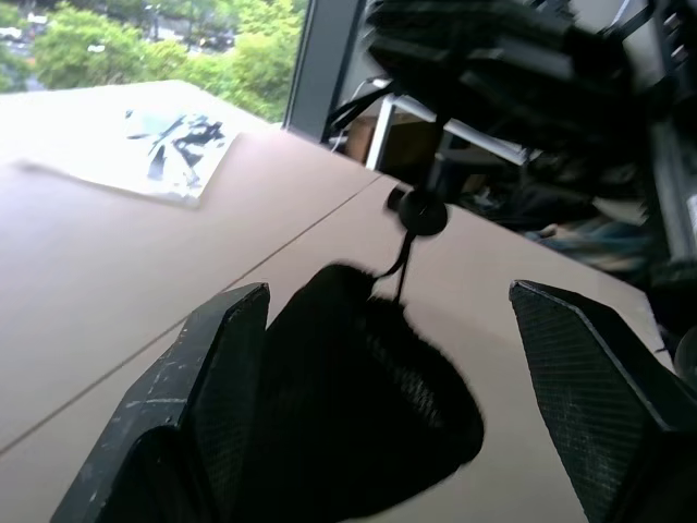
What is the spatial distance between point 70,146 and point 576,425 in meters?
0.521

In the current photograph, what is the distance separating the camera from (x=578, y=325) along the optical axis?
0.075 meters

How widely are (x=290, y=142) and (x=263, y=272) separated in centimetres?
35.1

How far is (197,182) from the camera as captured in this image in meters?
0.470

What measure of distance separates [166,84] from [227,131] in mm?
186

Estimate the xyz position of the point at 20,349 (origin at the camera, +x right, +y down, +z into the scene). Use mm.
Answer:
(-192, 49, 247)

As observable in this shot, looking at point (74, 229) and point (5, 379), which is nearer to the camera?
point (5, 379)

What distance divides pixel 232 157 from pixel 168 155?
86mm

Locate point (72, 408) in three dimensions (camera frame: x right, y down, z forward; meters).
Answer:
(-0.149, 0.078, 0.229)

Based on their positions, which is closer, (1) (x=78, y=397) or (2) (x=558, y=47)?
(2) (x=558, y=47)

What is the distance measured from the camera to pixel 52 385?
0.236 m

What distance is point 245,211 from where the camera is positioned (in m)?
0.453

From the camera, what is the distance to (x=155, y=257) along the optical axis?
1.148ft

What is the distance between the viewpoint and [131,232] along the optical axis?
36.7 cm

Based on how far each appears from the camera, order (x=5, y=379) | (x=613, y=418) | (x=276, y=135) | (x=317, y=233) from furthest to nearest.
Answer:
(x=276, y=135) > (x=317, y=233) > (x=5, y=379) > (x=613, y=418)

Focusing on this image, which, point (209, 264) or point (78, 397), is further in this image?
point (209, 264)

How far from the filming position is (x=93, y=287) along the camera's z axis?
303mm

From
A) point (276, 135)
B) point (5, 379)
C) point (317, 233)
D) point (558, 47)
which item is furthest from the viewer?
point (276, 135)

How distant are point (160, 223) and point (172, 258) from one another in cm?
5.4

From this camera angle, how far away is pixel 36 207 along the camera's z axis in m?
0.356

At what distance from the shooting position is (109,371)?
0.254 m

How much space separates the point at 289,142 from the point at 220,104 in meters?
0.144

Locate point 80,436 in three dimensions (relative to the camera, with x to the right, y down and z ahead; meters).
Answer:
(-0.139, 0.089, 0.219)
